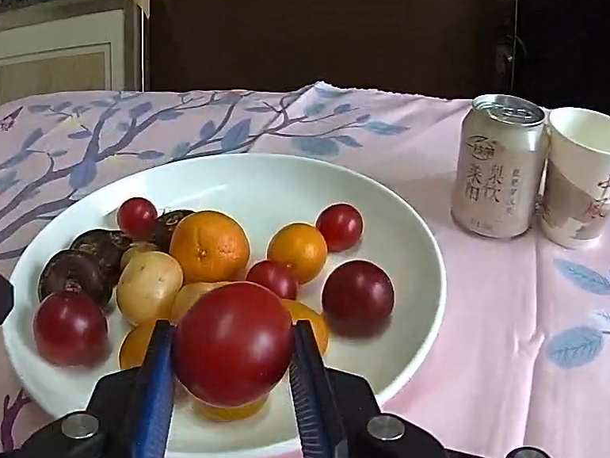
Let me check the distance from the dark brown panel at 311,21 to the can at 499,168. 84.2 centimeters
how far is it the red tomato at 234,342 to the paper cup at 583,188 27.4 centimeters
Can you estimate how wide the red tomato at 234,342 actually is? 2.8 centimeters
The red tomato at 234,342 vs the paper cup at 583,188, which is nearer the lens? the red tomato
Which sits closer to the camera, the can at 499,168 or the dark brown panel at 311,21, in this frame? the can
